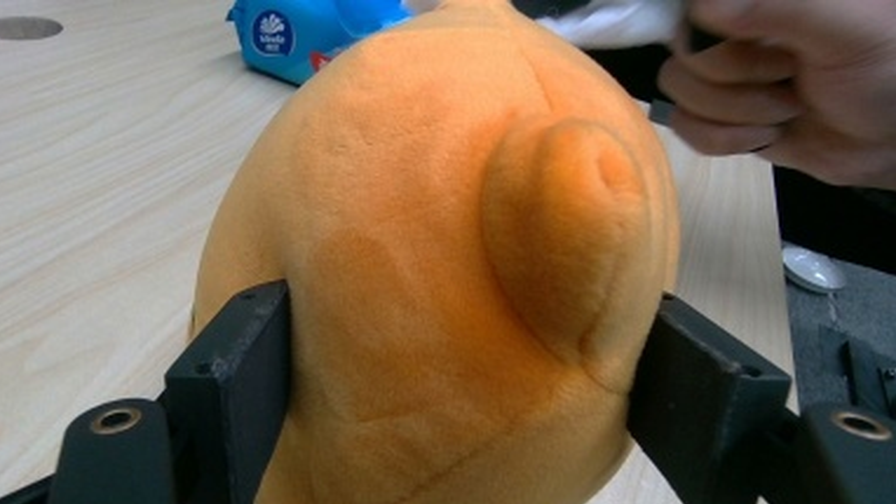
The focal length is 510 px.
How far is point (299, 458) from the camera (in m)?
0.088
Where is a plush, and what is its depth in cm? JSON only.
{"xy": [449, 198], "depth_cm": 7.7}
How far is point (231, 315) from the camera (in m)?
0.079
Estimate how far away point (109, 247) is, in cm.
21.5
